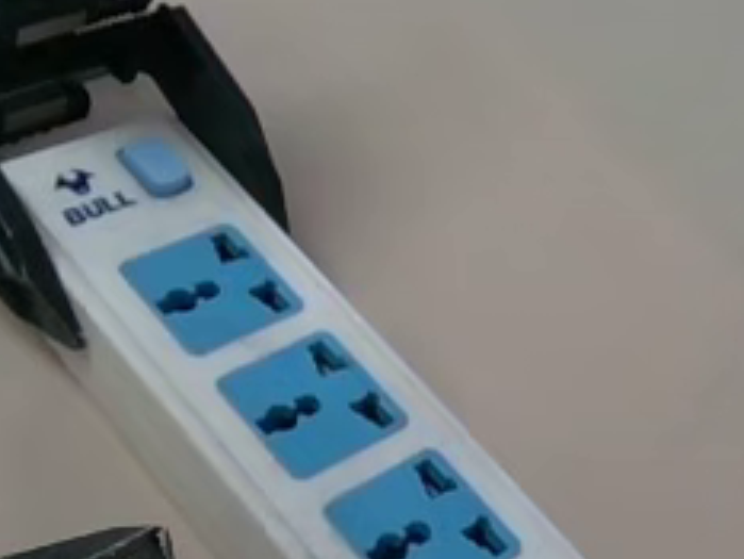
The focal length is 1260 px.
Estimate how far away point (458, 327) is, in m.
0.376
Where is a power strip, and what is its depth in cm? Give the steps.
Pixel: (394, 557)
Edge pixels: (184, 508), (377, 336)
Size in pixels = √((377 - 184)² + (508 - 336)²) = 259 px
Real size ≈ 6.3 cm
Distance = focal length · real size / size in pixels = 1260 · 6.3 / 259 = 30.6 cm
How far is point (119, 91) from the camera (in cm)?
35.6
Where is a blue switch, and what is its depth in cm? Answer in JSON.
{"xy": [154, 164], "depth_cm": 32.8}
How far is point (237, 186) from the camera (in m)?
0.336
